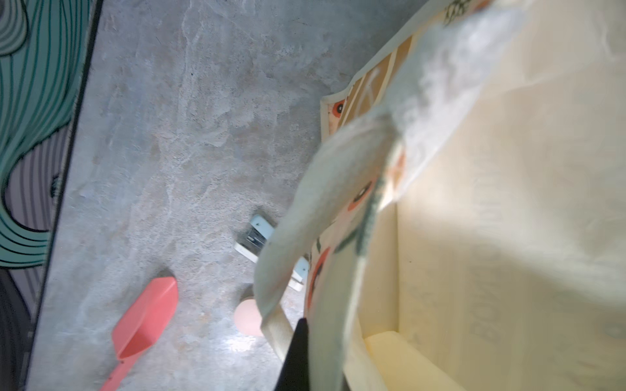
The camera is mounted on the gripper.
What's the camera's distance to the point at 184,207? Roughly is fine.
304 millimetres

Is the point at 286,132 nearer the camera than the point at 268,231 is?
no

The point at 83,308 — depth? Roughly is fine.
279 millimetres

How far is the point at 341,79 from me, looking through this camera? Roughly is fine.
355 millimetres

What's the range from the camera to the point at 341,85? Roughly is fine.
354 millimetres

Say the depth of the point at 133,38. Roughly is fine.
324 millimetres

